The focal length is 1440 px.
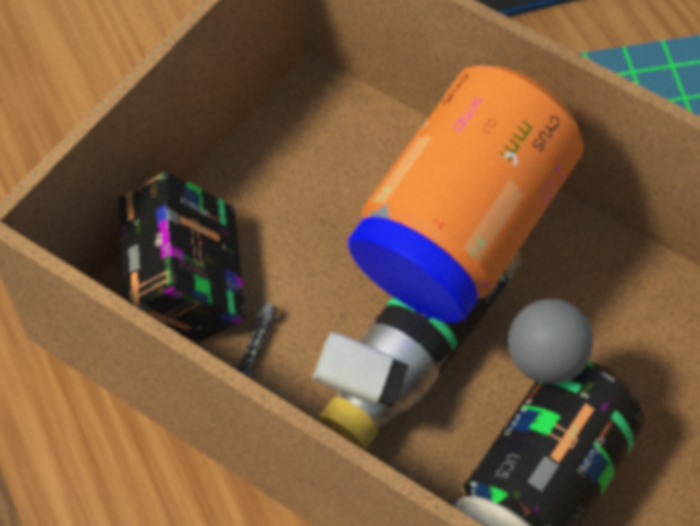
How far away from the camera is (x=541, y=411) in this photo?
722 mm

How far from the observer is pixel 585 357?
711mm

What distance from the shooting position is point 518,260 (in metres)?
0.801

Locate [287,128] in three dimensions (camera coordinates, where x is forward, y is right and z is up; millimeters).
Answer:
(886, -38, 82)

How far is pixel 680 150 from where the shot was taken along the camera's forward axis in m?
0.759

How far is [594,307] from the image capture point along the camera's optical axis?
81.7 cm

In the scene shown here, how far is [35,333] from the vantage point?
800 mm

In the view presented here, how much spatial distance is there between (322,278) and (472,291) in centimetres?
13.7

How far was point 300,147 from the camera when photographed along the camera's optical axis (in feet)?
2.884

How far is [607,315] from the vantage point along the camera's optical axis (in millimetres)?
814

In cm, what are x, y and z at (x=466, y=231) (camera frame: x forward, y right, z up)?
(70.5, 5.7, 1.6)

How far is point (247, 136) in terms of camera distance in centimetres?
88.4

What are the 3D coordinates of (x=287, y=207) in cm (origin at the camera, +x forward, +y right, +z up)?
(85.7, -3.7, 3.3)
